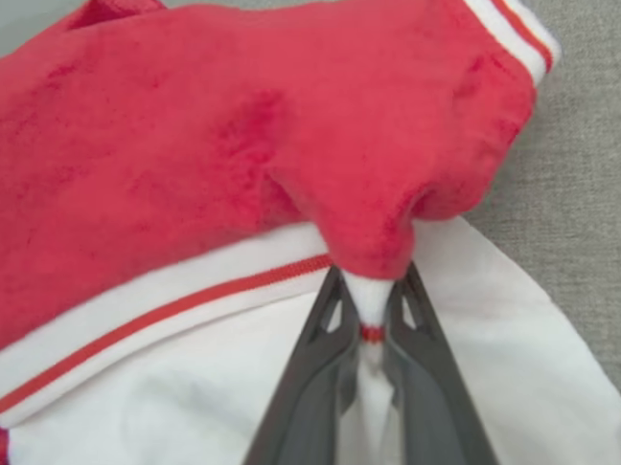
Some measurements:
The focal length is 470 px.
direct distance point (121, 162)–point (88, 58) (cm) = 3
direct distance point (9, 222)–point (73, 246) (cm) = 2
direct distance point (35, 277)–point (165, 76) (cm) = 6
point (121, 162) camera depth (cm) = 12
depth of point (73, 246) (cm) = 12
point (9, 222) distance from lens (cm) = 12
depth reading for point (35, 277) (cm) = 12
